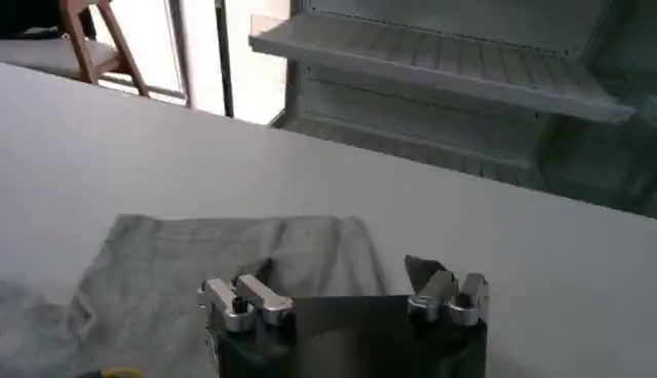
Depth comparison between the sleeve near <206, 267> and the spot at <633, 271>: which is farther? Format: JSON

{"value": "spot at <633, 271>"}

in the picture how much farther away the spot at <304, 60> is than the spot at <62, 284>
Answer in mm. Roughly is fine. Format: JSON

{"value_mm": 656}

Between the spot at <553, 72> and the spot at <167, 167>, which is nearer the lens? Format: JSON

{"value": "spot at <167, 167>"}

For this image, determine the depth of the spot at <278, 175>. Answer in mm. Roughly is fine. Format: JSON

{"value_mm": 309}

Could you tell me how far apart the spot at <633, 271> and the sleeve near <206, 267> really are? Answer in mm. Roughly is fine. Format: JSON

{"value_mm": 316}

